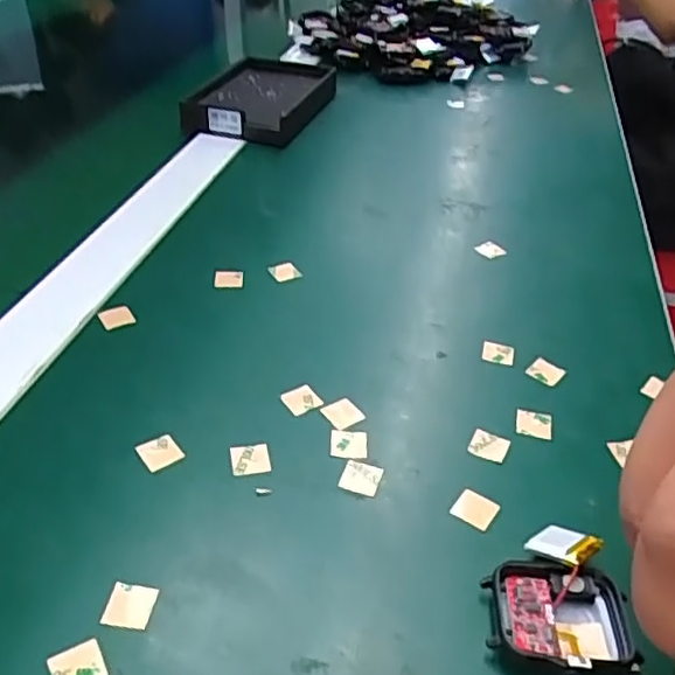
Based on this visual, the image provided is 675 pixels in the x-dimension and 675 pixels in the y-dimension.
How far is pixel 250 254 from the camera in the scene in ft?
1.351

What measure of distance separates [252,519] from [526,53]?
0.663m

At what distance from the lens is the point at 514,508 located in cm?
27.8

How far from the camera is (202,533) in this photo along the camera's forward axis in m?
0.262

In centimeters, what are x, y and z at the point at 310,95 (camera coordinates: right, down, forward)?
(-2.3, -20.4, 59.0)

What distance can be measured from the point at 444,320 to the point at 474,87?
399 mm

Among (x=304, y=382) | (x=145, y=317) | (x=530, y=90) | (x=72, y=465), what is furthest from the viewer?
(x=530, y=90)

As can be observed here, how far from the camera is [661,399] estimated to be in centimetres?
17.7

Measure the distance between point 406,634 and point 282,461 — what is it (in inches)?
3.42

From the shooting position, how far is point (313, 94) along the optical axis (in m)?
0.601

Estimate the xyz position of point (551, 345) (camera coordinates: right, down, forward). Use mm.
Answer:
(110, 4, 361)

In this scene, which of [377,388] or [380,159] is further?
[380,159]

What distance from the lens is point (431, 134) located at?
0.592 m

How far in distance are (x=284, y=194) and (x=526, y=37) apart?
41.9 centimetres

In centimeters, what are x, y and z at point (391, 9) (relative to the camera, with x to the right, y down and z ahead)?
(5.9, -35.4, 75.6)

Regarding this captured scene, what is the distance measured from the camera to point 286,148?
0.544 m

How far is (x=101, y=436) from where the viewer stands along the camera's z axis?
11.66 inches

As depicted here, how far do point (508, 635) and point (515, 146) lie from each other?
0.438 metres

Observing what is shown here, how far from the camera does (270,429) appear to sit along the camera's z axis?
0.303 meters

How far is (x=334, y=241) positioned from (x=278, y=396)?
0.147 m

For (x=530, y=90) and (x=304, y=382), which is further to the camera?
(x=530, y=90)

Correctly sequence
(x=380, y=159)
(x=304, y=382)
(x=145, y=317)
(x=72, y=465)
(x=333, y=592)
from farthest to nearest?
(x=380, y=159)
(x=145, y=317)
(x=304, y=382)
(x=72, y=465)
(x=333, y=592)

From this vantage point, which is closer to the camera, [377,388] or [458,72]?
[377,388]
